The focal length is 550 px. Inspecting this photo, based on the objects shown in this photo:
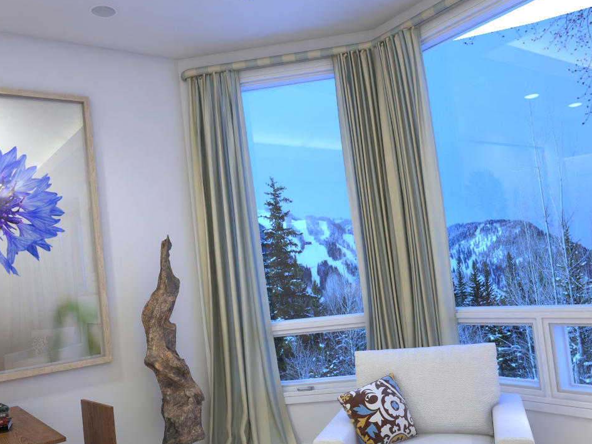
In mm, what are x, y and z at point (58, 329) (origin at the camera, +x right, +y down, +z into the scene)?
(-1229, 558, 2844)

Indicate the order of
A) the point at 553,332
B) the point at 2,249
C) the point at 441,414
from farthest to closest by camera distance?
the point at 2,249, the point at 553,332, the point at 441,414

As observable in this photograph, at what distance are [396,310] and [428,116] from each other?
1.10m

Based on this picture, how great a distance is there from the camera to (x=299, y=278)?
3.38m

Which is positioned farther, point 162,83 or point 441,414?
point 162,83

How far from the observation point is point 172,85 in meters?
3.46

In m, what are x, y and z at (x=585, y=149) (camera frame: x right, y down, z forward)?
(1.28, -0.32, 2.47)

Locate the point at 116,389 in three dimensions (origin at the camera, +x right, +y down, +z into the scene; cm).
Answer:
(-98, 91, 298)

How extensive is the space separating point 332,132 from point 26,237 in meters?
1.82

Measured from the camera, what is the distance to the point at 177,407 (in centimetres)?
290

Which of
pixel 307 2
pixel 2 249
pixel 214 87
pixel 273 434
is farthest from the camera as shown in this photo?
pixel 214 87

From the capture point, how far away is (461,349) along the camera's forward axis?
2419 millimetres

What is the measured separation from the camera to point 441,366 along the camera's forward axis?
2395mm

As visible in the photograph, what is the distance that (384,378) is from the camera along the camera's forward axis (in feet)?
7.90

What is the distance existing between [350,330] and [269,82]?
1588 millimetres

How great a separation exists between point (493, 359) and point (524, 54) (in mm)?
1446

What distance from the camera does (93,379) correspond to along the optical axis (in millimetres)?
2920

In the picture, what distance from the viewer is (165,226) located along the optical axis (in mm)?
3293

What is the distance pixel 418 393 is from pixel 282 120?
6.09 feet

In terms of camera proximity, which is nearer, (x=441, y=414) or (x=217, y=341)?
(x=441, y=414)

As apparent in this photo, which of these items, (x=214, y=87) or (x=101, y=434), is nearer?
(x=101, y=434)

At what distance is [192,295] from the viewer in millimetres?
3331

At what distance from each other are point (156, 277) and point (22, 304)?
722 mm
